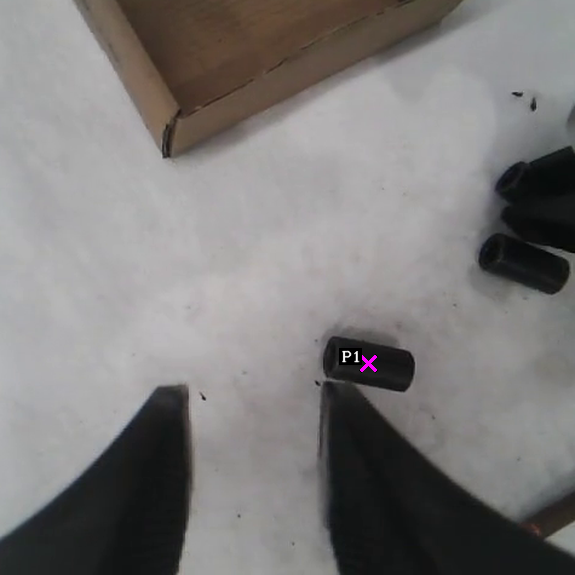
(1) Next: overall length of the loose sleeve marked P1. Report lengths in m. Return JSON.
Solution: {"result_m": 0.039}
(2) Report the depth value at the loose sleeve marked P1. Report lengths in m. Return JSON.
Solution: {"result_m": 0.247}
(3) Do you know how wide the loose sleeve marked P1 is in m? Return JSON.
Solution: {"result_m": 0.018}
